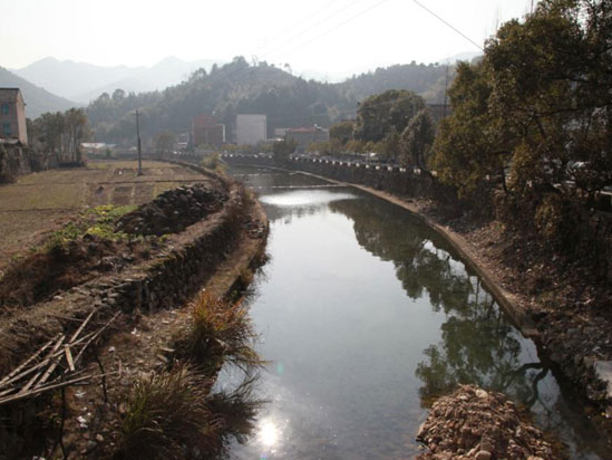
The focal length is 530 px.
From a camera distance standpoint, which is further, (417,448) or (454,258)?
(454,258)

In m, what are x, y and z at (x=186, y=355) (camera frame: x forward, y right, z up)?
(9.78, -2.21, -2.33)

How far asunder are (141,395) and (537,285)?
1206cm

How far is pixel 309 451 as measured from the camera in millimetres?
8625

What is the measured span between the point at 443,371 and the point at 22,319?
8.62 m

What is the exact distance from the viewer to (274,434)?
913 cm

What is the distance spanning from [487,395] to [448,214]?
20.7 m

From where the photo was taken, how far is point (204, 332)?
10.2m

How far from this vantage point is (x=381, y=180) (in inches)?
1801

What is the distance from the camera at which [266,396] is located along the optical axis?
1049cm

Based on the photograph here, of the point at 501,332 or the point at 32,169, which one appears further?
the point at 32,169

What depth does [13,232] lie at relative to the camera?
20027 mm

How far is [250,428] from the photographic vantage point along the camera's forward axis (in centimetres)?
931

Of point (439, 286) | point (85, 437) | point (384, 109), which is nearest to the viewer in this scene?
point (85, 437)

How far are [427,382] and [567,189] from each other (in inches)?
342

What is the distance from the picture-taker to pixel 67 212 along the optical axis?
25.9 meters

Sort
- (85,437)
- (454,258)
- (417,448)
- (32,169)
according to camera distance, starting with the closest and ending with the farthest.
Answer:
(85,437)
(417,448)
(454,258)
(32,169)

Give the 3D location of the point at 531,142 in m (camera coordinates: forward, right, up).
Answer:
(15.90, 6.80, 2.64)

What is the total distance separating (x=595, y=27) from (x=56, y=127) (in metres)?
72.1

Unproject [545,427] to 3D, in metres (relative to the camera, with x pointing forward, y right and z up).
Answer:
(9.47, 4.31, -3.54)

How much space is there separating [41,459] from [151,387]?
61.9 inches

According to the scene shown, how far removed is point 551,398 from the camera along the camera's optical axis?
34.7 feet

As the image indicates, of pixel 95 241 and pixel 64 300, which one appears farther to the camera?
pixel 95 241
